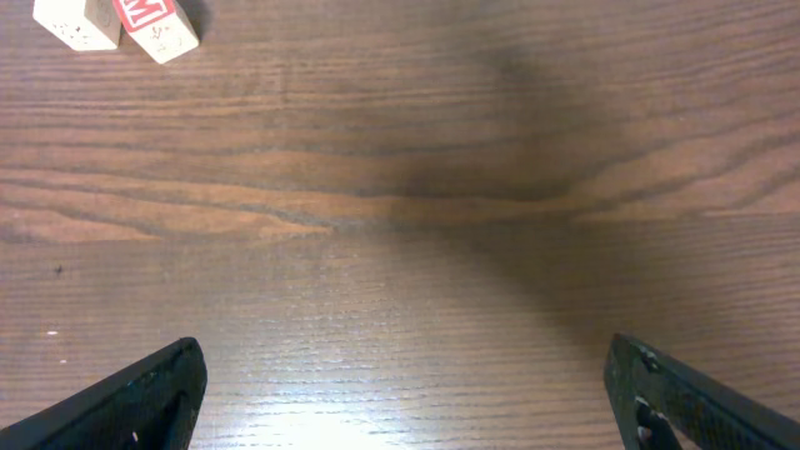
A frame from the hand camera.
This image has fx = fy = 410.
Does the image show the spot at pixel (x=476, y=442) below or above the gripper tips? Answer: In the image, the spot at pixel (x=476, y=442) is below the gripper tips.
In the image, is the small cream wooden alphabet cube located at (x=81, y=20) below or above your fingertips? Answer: In the image, the small cream wooden alphabet cube located at (x=81, y=20) is above the fingertips.
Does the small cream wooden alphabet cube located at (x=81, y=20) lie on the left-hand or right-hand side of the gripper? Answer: Should be left.
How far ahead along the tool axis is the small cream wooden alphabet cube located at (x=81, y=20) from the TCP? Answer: Roughly 19.5 cm.
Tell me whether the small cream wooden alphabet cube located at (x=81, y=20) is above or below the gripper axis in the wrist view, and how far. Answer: You need 8.2 cm up.
